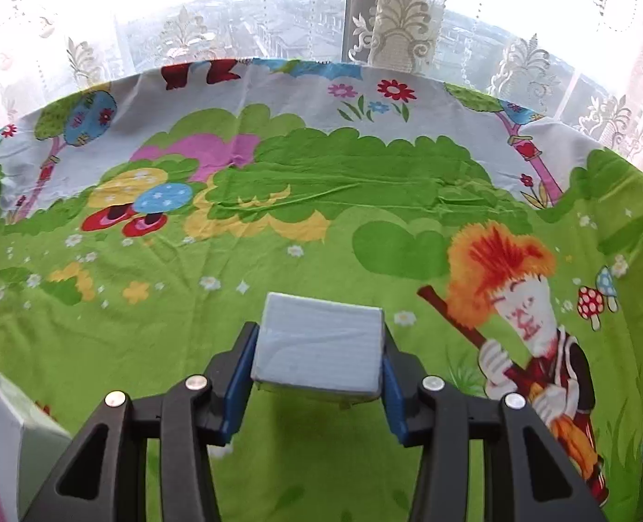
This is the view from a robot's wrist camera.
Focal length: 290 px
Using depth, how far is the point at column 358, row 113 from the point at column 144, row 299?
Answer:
About 25.1 cm.
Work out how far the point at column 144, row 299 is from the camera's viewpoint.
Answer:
About 15.4 cm.
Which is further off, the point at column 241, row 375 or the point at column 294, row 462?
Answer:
The point at column 294, row 462.
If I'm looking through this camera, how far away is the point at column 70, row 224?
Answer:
About 18.6 cm.
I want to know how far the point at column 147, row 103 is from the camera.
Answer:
About 25.5 cm.
